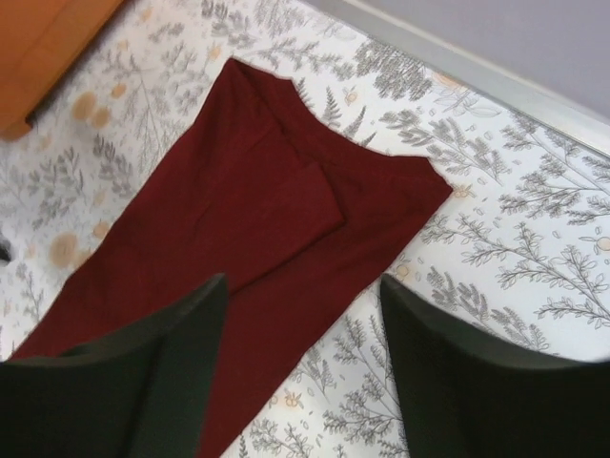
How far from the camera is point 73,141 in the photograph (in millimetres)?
448

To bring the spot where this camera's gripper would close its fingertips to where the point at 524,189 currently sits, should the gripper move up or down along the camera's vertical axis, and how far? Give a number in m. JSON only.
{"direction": "up", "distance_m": 0.051}

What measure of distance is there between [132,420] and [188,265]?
0.906ft

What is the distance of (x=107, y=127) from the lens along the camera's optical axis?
0.434 metres

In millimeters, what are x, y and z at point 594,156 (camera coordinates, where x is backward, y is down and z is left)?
(-256, -53, -200)

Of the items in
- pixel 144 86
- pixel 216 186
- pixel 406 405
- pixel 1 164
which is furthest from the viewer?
pixel 1 164

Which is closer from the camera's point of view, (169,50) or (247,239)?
(247,239)

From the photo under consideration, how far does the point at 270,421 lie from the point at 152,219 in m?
0.214

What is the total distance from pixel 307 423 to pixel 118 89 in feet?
1.380

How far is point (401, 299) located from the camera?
0.116m

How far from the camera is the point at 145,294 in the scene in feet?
1.138

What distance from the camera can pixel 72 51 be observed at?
45.6 cm

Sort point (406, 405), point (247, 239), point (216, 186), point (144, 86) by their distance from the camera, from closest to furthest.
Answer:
point (406, 405) < point (247, 239) < point (216, 186) < point (144, 86)

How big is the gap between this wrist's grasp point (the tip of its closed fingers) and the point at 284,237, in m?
0.161

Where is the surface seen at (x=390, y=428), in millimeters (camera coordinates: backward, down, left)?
(-256, 135, -59)

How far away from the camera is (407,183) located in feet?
0.942

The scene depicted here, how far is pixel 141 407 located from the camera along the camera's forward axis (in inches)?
2.90

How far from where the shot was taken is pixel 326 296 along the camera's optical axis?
0.953ft

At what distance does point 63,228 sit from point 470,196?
41.9 cm

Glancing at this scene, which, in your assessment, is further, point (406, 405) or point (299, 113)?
point (299, 113)

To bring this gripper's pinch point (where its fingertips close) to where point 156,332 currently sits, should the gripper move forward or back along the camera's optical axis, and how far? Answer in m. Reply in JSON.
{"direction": "back", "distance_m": 0.062}

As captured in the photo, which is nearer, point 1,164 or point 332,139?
point 332,139

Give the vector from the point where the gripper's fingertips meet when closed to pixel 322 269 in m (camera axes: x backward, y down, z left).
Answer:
(-0.147, 0.009, -0.015)

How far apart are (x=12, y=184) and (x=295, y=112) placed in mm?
386

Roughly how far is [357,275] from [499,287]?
99 mm

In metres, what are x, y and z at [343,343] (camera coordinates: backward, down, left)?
(-0.281, 0.083, -0.029)

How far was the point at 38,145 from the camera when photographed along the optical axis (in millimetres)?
470
